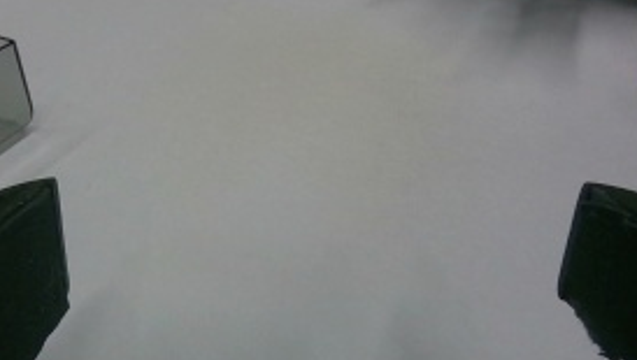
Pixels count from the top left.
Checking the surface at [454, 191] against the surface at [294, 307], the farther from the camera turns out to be the surface at [454, 191].
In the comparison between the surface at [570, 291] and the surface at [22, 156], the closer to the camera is the surface at [570, 291].
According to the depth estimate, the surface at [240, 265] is 176 millimetres from the camera.
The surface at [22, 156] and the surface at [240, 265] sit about 112 millimetres from each other.
